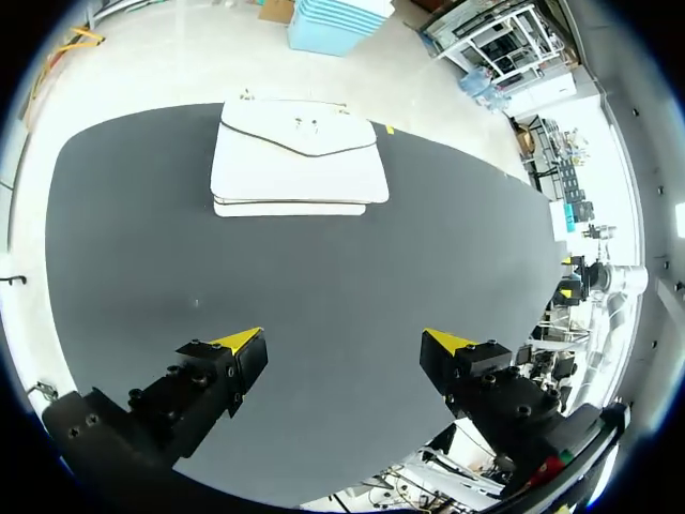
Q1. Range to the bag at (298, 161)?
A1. Its depth is about 21.2 centimeters.

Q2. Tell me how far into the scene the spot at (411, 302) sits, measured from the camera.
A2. Around 35.8 centimeters.

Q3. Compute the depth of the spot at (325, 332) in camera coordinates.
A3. 28.6 centimeters.

